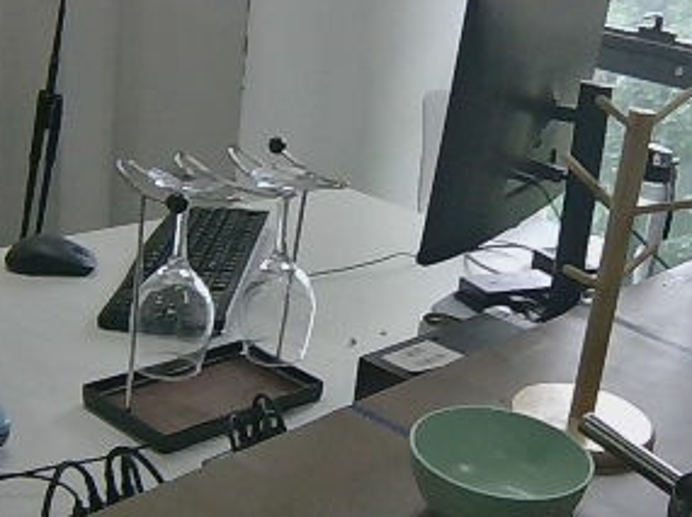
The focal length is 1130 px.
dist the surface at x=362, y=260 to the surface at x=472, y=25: 47.5 cm
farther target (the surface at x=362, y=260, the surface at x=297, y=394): the surface at x=362, y=260
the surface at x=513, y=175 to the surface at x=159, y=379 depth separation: 17.7 cm
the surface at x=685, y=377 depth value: 108.6 cm
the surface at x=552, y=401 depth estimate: 99.0 cm
